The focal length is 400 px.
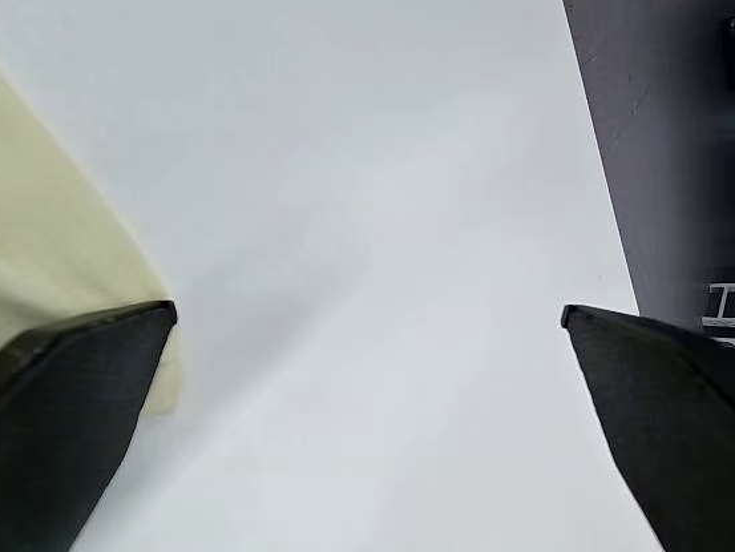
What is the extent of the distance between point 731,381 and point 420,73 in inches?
5.34

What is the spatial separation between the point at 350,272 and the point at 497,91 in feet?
0.393

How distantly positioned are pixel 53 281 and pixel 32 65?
4.0 cm

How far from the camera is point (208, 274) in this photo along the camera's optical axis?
3.89 inches

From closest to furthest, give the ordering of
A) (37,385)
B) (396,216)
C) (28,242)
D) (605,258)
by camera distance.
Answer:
1. (37,385)
2. (28,242)
3. (396,216)
4. (605,258)

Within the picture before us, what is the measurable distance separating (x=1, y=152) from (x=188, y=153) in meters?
0.033

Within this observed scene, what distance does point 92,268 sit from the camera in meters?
0.083

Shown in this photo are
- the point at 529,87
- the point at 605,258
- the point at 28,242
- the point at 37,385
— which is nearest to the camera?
the point at 37,385

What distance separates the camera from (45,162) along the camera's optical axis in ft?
0.256

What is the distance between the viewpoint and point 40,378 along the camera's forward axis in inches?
2.27

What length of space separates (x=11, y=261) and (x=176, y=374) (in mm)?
38

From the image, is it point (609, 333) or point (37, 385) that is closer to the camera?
point (37, 385)

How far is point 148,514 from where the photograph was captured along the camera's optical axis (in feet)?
0.286

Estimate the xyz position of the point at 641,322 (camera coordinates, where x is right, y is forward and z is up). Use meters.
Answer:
(0.052, 0.075, -0.009)

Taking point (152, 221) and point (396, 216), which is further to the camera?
point (396, 216)

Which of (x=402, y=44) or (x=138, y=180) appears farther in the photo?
(x=402, y=44)

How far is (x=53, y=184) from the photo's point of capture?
7.9cm

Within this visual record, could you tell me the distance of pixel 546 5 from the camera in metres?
0.216

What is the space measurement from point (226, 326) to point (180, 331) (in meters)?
0.011

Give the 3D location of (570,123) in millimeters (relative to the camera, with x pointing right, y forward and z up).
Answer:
(118, 235, 89)

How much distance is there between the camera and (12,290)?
7.6cm

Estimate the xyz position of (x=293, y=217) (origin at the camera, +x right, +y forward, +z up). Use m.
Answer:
(-0.021, 0.116, 0.017)

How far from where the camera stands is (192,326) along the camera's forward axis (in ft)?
0.316
